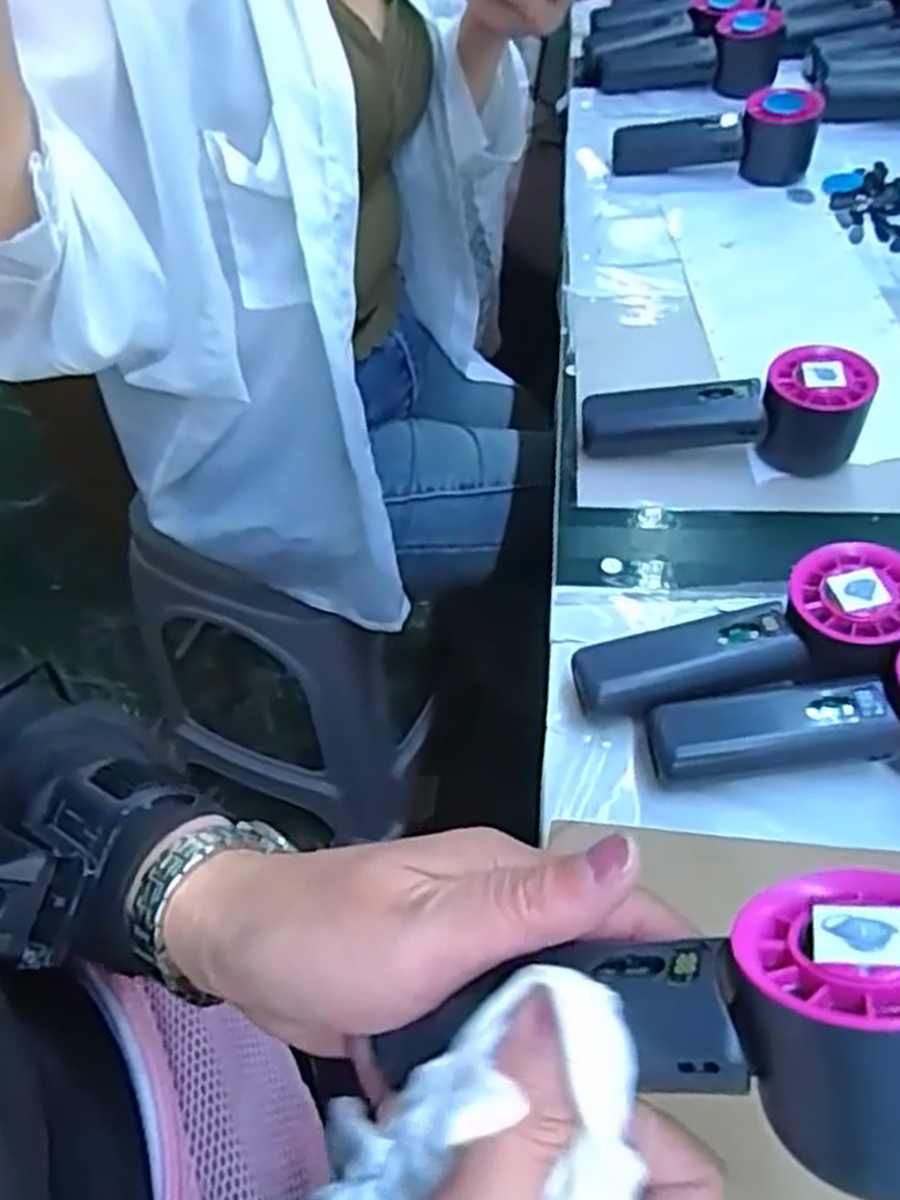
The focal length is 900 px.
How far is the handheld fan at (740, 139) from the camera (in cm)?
71.9
